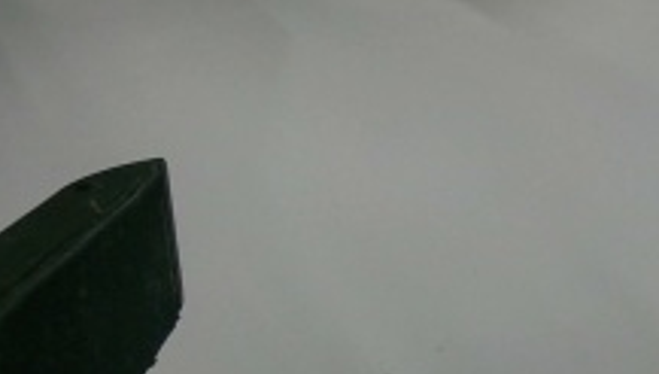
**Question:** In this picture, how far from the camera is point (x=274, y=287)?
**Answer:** Its depth is about 211 mm.

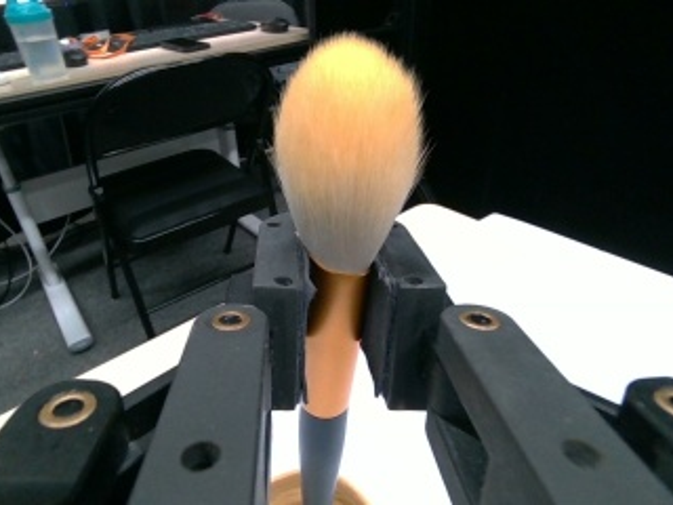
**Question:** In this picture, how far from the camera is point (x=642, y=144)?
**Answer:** Its depth is about 926 mm.

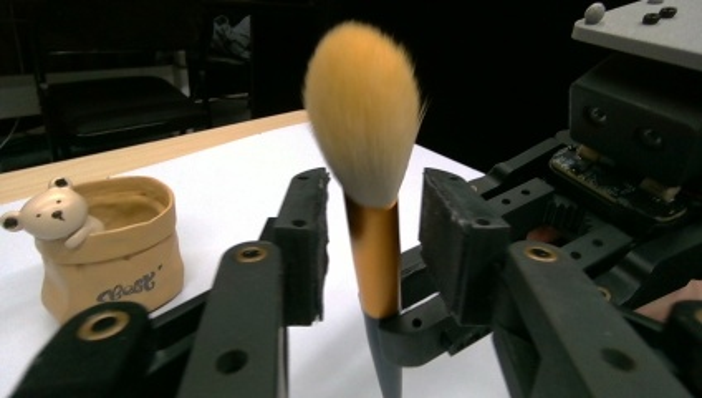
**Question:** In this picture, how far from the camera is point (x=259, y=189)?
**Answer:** Its depth is about 404 mm.

